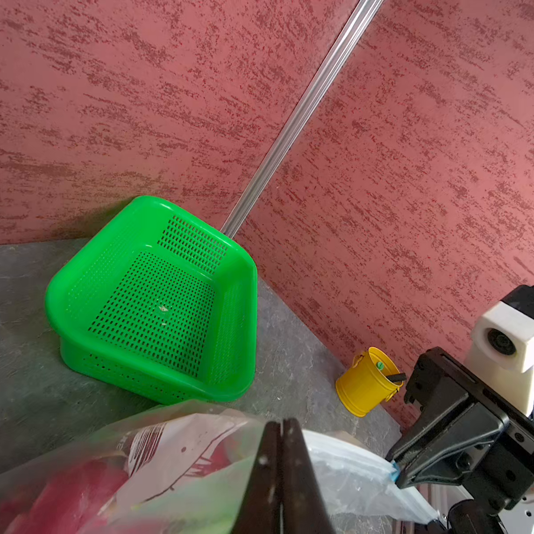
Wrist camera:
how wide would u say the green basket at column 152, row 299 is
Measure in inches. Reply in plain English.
Side to side, the width of the green basket at column 152, row 299 is about 10.5 inches.
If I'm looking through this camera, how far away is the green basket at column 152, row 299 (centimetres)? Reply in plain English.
The green basket at column 152, row 299 is at a depth of 52.9 centimetres.
